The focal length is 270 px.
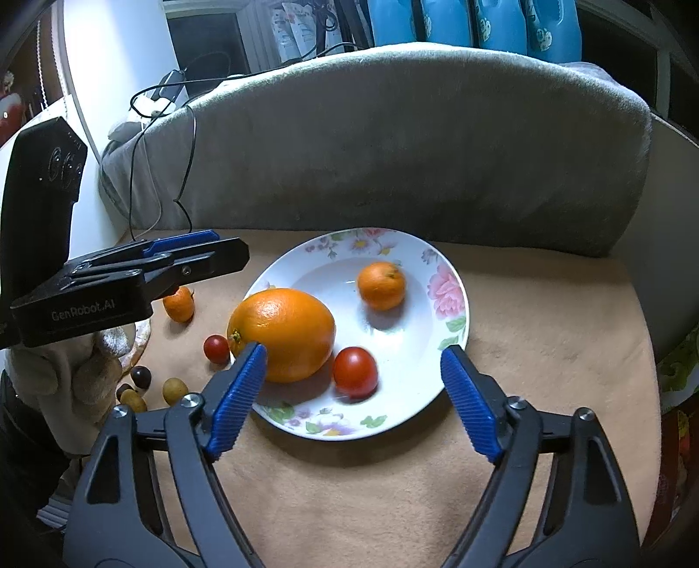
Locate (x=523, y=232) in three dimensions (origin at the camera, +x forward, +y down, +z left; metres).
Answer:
(0.220, -0.043, -0.166)

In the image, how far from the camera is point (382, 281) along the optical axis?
190 millimetres

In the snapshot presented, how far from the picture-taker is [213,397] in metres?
0.07

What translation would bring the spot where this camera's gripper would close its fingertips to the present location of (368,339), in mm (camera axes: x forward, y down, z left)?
(66, 10, -11)

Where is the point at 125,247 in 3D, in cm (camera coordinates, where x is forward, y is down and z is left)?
(14.0, -2.0, 16.0)

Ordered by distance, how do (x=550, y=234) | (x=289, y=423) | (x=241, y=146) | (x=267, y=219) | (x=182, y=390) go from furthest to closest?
1. (x=267, y=219)
2. (x=241, y=146)
3. (x=550, y=234)
4. (x=182, y=390)
5. (x=289, y=423)

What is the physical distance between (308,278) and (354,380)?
0.11 m

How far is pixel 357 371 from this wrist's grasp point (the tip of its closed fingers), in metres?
0.03

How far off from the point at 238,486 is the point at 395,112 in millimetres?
301

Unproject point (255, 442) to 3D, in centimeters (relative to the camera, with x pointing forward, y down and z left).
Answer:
(15.5, 11.8, 6.8)

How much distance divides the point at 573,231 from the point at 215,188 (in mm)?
412

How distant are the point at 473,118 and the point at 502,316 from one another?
6.16 inches

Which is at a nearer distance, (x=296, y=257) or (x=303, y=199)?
(x=296, y=257)

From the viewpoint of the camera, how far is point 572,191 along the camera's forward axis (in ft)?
0.54

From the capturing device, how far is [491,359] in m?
0.17

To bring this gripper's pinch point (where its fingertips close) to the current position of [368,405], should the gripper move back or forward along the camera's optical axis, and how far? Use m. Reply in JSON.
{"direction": "forward", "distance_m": 0.020}

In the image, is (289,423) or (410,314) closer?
(289,423)

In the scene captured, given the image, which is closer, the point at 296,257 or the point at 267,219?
the point at 296,257

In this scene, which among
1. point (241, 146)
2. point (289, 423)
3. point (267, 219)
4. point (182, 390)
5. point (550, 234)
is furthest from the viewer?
point (267, 219)

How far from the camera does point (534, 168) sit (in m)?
0.17

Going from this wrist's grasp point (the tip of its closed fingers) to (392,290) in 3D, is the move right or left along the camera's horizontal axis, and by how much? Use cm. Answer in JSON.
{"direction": "right", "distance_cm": 2.8}

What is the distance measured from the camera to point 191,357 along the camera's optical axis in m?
0.22

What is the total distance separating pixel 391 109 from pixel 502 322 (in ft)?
0.62

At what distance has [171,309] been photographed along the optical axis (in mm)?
229

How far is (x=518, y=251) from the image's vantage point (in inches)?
9.13

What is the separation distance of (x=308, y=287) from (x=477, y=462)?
0.19 m

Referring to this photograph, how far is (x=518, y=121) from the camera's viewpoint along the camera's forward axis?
0.495 feet
